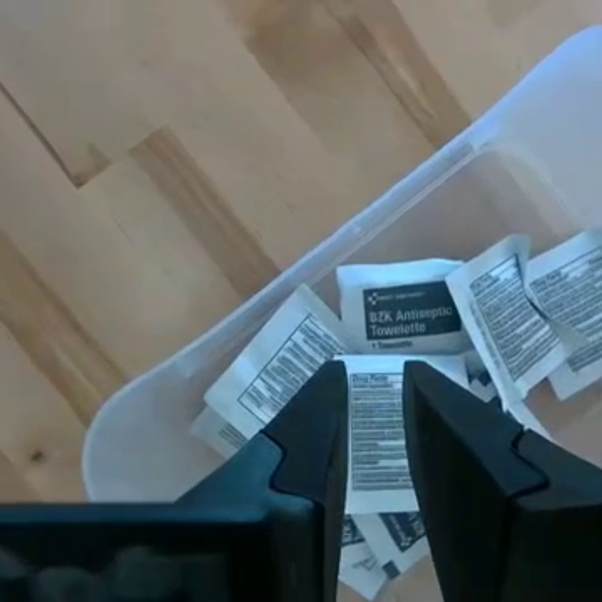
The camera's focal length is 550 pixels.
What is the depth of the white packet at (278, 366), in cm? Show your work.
Actual span ≈ 5.4 cm
Opposite edges: (229, 421), (329, 311)
Apparent span = √((329 − 229)² + (421 − 311)²) = 149 px
Depth = focal length × actual span / apparent span = 550 × 5.4 / 149 = 19.9 cm
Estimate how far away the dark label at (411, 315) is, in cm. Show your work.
Actual span ≈ 2.0 cm
Opposite edges: (408, 284), (414, 336)
Apparent span = √((414 − 408)² + (336 − 284)²) = 52 px
Depth = focal length × actual span / apparent span = 550 × 2.0 / 52 = 21.2 cm
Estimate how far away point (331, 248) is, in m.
0.221
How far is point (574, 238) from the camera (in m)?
0.223
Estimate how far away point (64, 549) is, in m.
0.033
